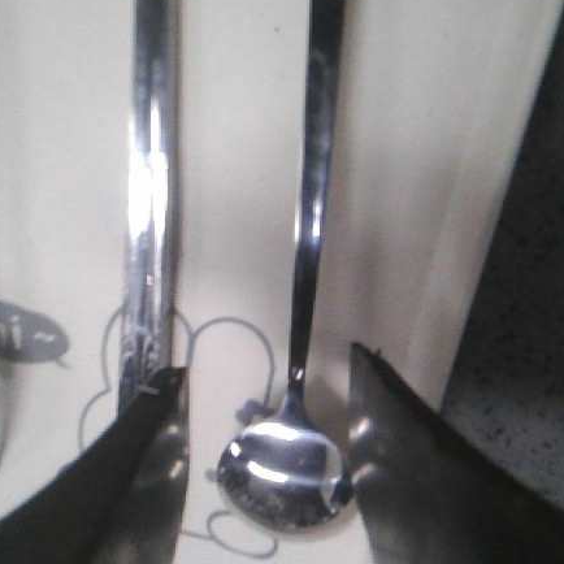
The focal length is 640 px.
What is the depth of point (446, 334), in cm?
15.0
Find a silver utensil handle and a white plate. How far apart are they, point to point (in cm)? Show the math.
Silver utensil handle: at (152, 161), depth: about 15.8 cm
White plate: at (452, 18), depth: about 13.3 cm
Offset across the image: about 7.1 cm
Depth offset = 15.8 - 13.3 = 2.5 cm
Straight-line distance = sqrt(offset across the image^2 + depth offset^2) = sqrt(7.1^2 + 2.5^2) = 7.5 cm
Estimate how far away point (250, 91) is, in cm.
14.8
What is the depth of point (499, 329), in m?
0.151
